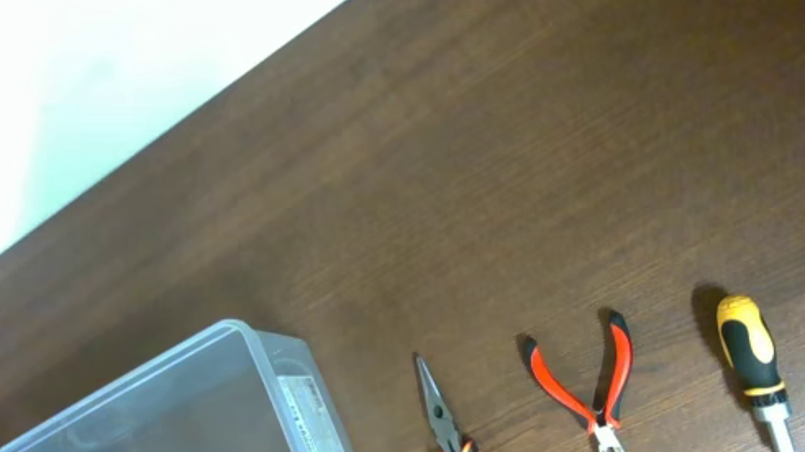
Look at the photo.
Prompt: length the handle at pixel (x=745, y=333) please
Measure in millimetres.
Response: I'd say 67 mm.

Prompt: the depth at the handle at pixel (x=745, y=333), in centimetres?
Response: Depth: 35 cm.

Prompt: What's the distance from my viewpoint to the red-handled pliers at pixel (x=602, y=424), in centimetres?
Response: Its depth is about 39 cm.

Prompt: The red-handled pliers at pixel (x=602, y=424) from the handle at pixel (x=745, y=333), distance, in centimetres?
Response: Approximately 12 cm.

